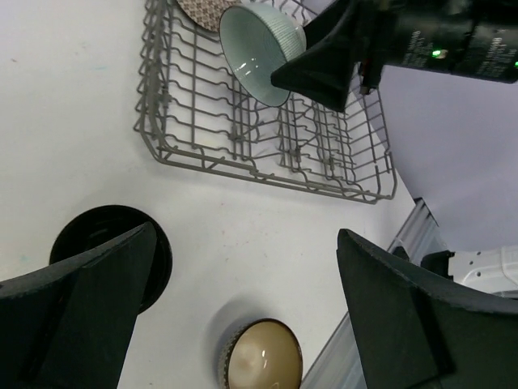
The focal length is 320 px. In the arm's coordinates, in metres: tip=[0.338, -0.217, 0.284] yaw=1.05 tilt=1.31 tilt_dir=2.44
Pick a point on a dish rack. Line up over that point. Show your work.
Dish rack: pixel (200, 123)
Spot straight below the gripper: (117, 282)
Offset right in the image ~ 0.077 m
Offset up in the image ~ 0.236 m
Image right, in the arm's axes = (cos(yaw), sin(yaw)) = (cos(1.05), sin(1.05)) = (0.498, 0.867)
Image up, in the arm's axes = (-sin(yaw), cos(yaw)) = (-0.867, 0.498)
Move = offset right * image right + offset up * image up = 0.077 * (0.498, 0.867) + 0.236 * (-0.867, 0.498) = (-0.166, 0.184) m
New position = tip + move = (0.338, -0.217) + (-0.166, 0.184) = (0.172, -0.033) m
Length of the move = sqrt((-0.166)**2 + 0.184**2) = 0.248 m
Lined up before moving (within 0.02 m)? 0.248 >= 0.02, so no
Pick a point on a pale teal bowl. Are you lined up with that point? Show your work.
Pale teal bowl: pixel (261, 38)
Spot straight below the gripper: (117, 282)
Offset right in the image ~ 0.054 m
Offset up in the image ~ 0.218 m
Image right, in the arm's axes = (cos(yaw), sin(yaw)) = (cos(1.05), sin(1.05)) = (0.498, 0.867)
Image up, in the arm's axes = (-sin(yaw), cos(yaw)) = (-0.867, 0.498)
Move = offset right * image right + offset up * image up = 0.054 * (0.498, 0.867) + 0.218 * (-0.867, 0.498) = (-0.162, 0.155) m
New position = tip + move = (0.338, -0.217) + (-0.162, 0.155) = (0.176, -0.062) m
Length of the move = sqrt((-0.162)**2 + 0.155**2) = 0.224 m
Lined up (within 0.02 m)? 0.224 >= 0.02, so no
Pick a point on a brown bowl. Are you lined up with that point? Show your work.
Brown bowl: pixel (261, 356)
Spot straight below the gripper: (117, 282)
Offset right in the image ~ 0.194 m
Offset up in the image ~ -0.083 m
Image right, in the arm's axes = (cos(yaw), sin(yaw)) = (cos(1.05), sin(1.05)) = (0.498, 0.867)
Image up, in the arm's axes = (-sin(yaw), cos(yaw)) = (-0.867, 0.498)
Move = offset right * image right + offset up * image up = 0.194 * (0.498, 0.867) + (-0.083) * (-0.867, 0.498) = (0.169, 0.127) m
New position = tip + move = (0.338, -0.217) + (0.169, 0.127) = (0.507, -0.090) m
Length of the move = sqrt(0.169**2 + 0.127**2) = 0.211 m
Lined up (within 0.02 m)? 0.211 >= 0.02, so no
